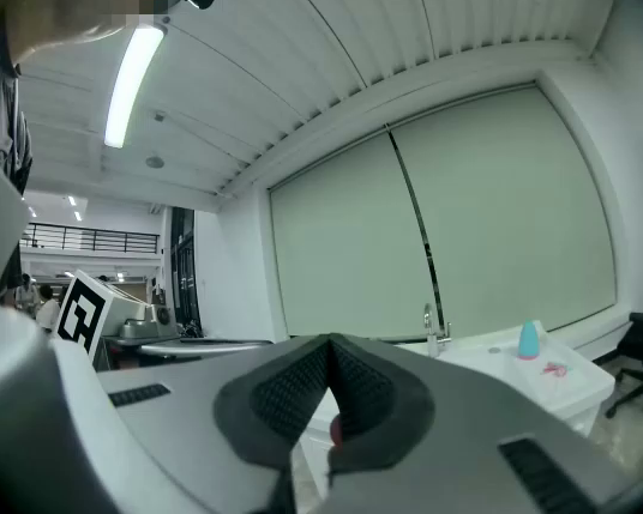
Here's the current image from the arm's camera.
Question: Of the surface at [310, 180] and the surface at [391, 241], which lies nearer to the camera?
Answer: The surface at [391, 241].

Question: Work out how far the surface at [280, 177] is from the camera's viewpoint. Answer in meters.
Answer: Around 2.24m.

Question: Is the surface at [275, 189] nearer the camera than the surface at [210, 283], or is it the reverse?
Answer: The surface at [275, 189].

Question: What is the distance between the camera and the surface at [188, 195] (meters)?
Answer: Around 2.40m.

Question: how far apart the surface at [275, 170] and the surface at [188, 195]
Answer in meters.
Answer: Around 1.53m.

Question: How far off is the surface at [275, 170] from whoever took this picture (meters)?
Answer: Around 2.13m.

